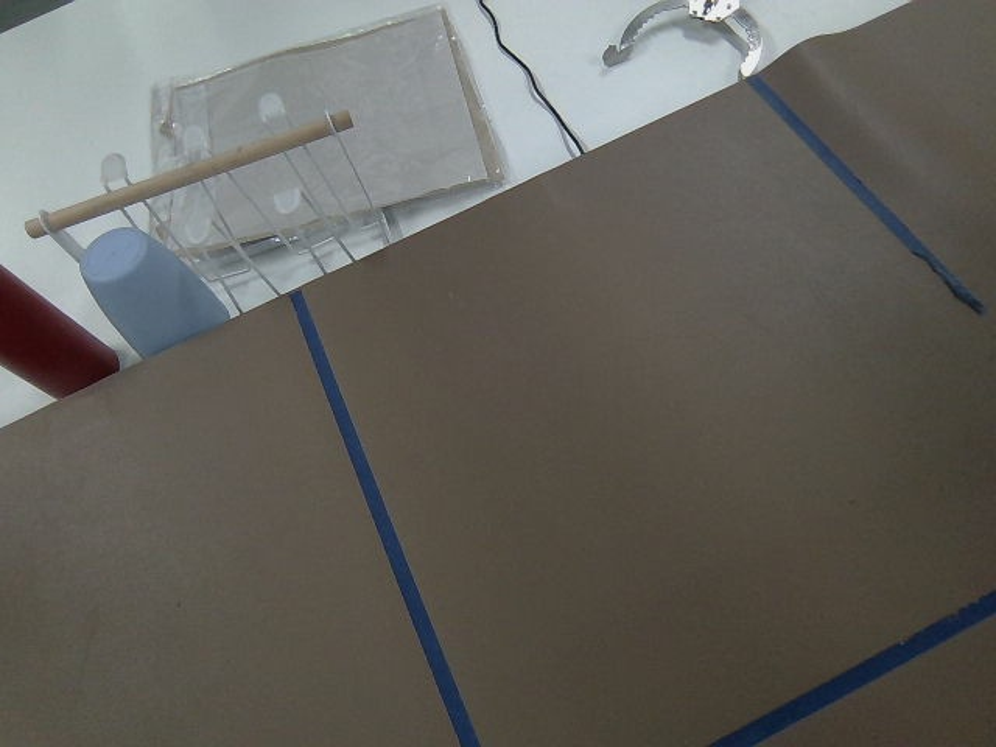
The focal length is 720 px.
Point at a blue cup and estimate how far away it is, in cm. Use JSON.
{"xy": [157, 302], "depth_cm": 54.2}
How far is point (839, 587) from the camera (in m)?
0.41
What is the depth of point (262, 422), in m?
0.51
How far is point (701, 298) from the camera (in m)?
0.50
